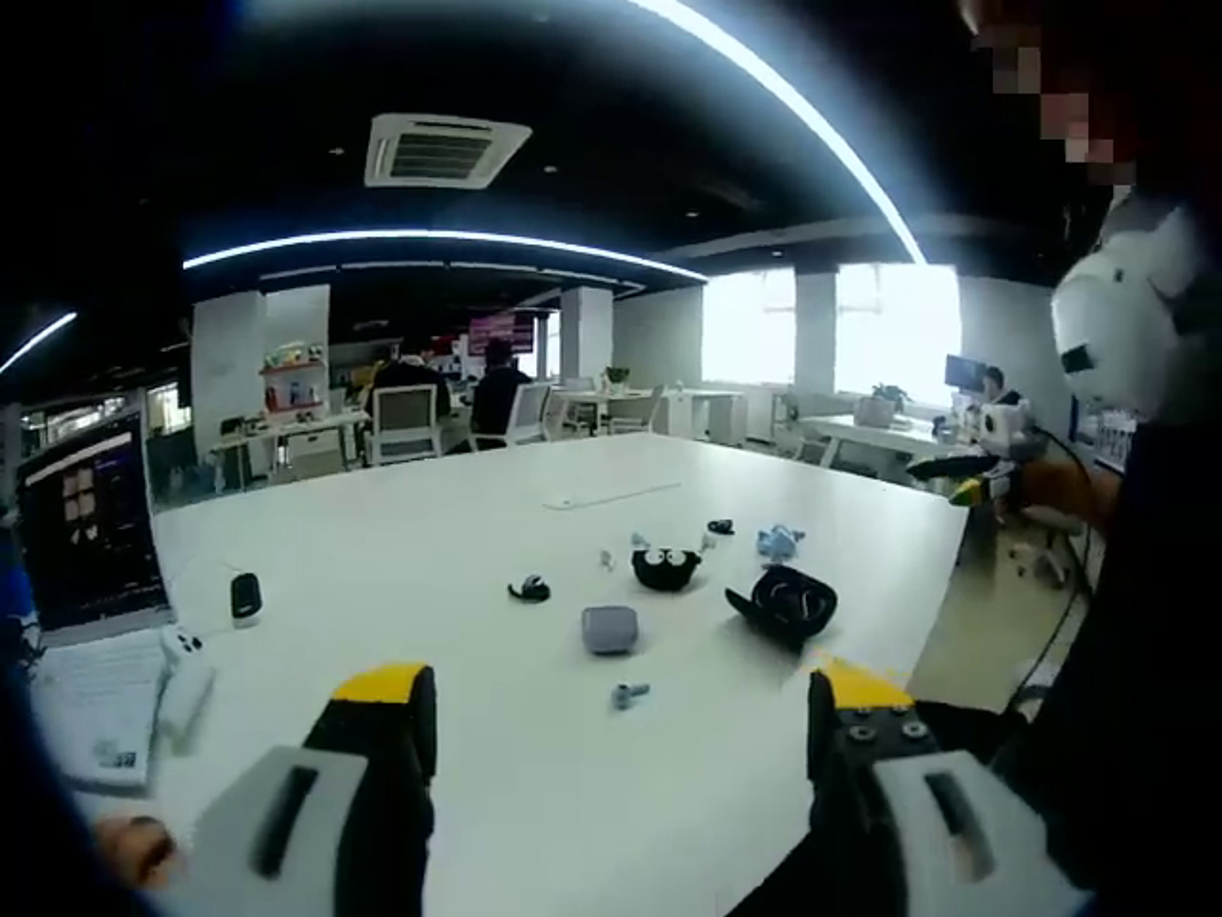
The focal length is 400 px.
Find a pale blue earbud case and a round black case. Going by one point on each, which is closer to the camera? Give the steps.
Pale blue earbud case: at (610, 631), depth ≈ 32.3 cm
Round black case: at (665, 568), depth ≈ 42.3 cm
Depths: 32.3 < 42.3
Answer: pale blue earbud case
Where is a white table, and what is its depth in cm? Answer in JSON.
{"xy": [478, 763], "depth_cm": 20.3}
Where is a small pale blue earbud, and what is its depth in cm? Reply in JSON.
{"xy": [627, 694], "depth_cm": 26.5}
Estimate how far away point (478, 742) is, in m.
0.22
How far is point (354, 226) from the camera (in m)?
2.48
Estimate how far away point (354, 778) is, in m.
0.05
